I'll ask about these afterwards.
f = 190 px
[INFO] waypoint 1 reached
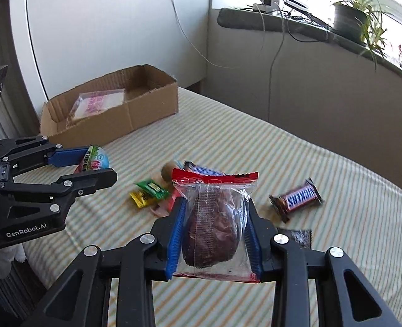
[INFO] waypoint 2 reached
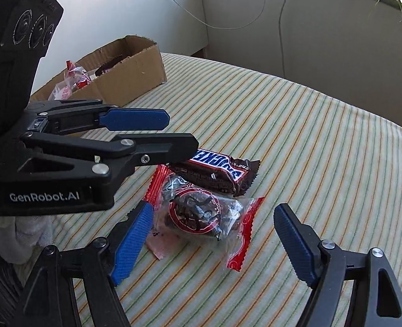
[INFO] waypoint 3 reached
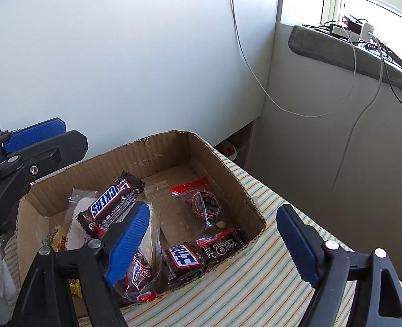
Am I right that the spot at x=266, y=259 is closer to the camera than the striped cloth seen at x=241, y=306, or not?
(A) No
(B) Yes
(A) No
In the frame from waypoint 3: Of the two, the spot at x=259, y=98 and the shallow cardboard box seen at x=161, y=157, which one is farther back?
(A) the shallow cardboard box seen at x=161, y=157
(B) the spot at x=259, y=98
(B) the spot at x=259, y=98
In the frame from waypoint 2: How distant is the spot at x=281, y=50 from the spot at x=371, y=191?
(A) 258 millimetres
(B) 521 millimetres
(B) 521 millimetres
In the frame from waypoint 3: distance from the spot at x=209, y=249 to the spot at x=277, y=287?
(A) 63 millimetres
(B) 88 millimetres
(B) 88 millimetres
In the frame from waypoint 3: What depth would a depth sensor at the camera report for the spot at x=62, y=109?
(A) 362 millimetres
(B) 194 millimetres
(B) 194 millimetres
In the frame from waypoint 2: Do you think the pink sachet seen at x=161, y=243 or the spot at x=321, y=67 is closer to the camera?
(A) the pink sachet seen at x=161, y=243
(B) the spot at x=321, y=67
(A) the pink sachet seen at x=161, y=243
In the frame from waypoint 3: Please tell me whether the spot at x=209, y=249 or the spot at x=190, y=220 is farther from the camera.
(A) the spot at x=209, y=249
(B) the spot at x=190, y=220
(B) the spot at x=190, y=220
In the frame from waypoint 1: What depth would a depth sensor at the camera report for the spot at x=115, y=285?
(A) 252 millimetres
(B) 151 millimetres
(B) 151 millimetres
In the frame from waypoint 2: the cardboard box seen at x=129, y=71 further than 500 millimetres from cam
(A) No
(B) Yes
(A) No
